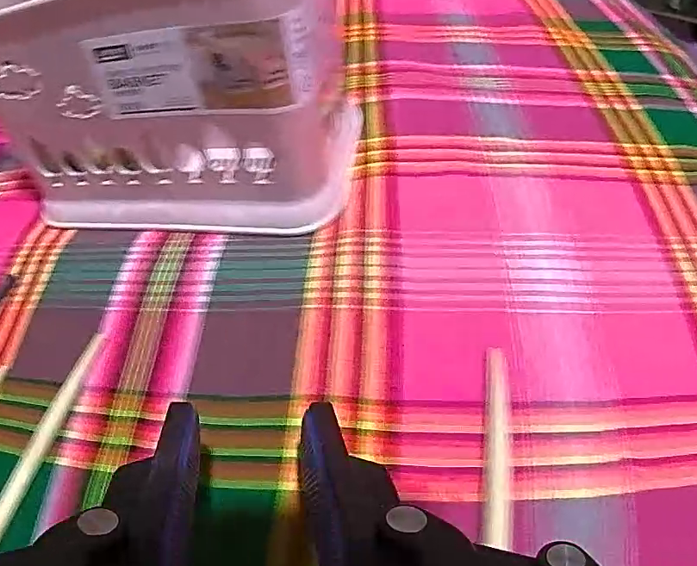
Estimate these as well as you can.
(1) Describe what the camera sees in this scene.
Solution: A dark two-fingered gripper reaches in from the bottom over a surface covered with a bright plaid cloth in pink, green, yellow and orange. Two thin, pale sticks lie on the cloth, one on each side of the gripper. A pale pink plastic basket with a label on its side stands at the upper left.
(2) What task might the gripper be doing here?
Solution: Possibly picking up the sticks and putting them in the basket.
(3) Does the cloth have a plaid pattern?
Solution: Yes, the cloth has a colourful plaid pattern.
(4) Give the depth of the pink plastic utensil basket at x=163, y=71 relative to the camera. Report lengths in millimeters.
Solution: 157 mm
